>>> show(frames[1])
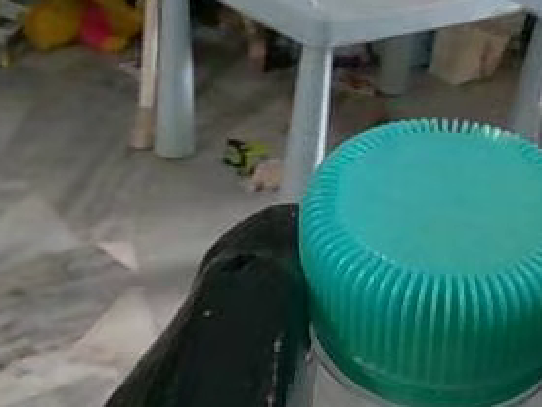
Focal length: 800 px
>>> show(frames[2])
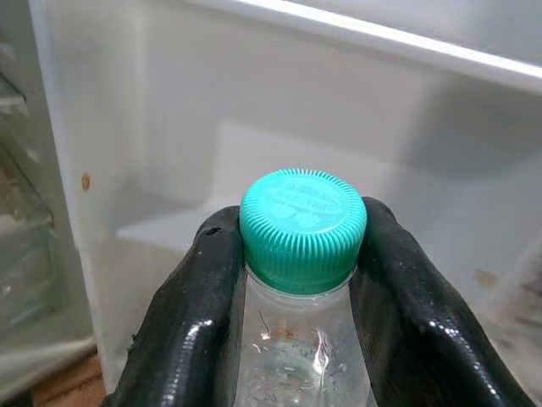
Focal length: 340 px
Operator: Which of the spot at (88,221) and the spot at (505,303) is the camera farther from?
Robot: The spot at (88,221)
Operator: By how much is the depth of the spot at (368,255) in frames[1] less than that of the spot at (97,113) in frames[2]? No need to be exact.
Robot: 20 centimetres
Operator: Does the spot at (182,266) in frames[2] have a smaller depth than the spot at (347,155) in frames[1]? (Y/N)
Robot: Y
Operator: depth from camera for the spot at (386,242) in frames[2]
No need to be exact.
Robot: About 7 centimetres
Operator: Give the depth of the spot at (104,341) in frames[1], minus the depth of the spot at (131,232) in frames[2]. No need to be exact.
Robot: 95 centimetres
